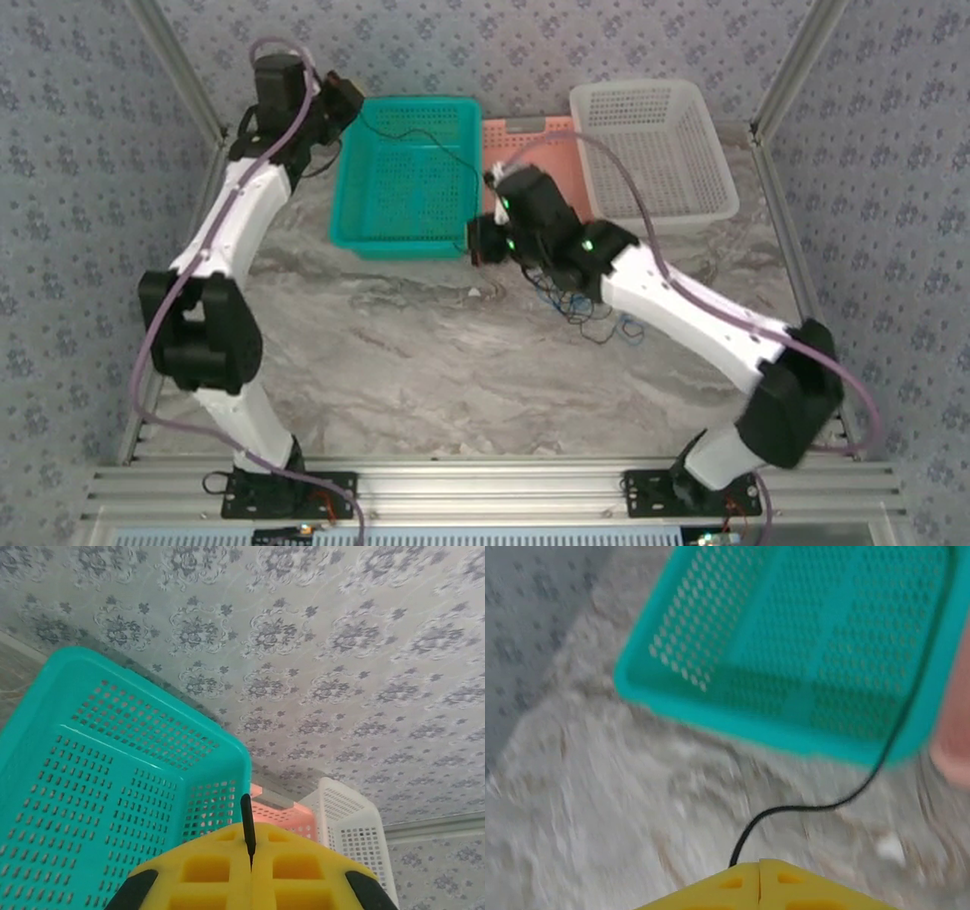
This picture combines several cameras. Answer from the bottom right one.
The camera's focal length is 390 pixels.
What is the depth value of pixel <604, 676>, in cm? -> About 52.2 cm
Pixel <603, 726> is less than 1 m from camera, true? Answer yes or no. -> Yes
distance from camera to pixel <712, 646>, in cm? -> About 40.7 cm
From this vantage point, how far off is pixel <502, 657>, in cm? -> About 60.2 cm
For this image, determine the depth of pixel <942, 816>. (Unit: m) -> About 0.276 m
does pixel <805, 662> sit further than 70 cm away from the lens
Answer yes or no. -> No
